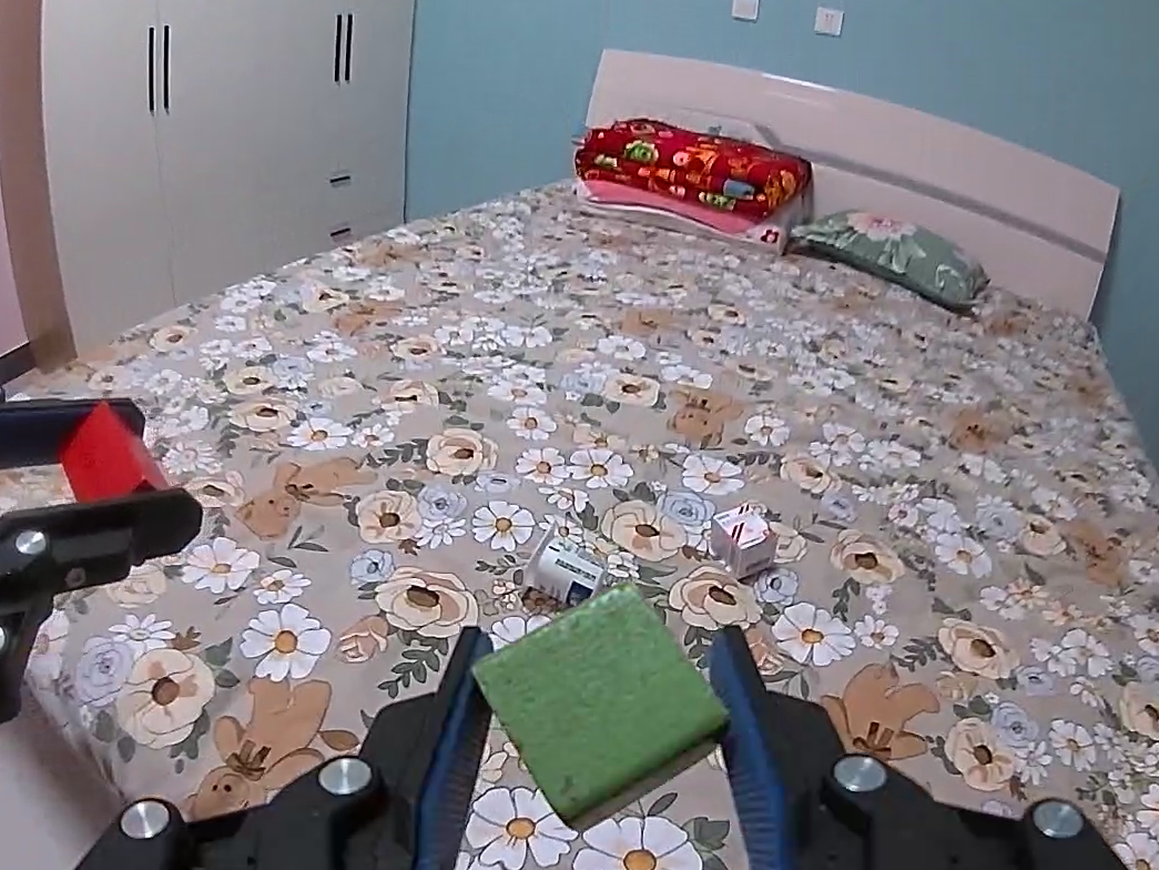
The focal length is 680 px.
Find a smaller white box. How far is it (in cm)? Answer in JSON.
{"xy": [745, 539], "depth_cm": 65.6}
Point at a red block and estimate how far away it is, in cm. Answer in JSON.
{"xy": [104, 459], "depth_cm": 13.7}
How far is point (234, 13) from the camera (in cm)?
156.7
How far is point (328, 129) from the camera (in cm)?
219.4
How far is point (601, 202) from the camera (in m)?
1.841
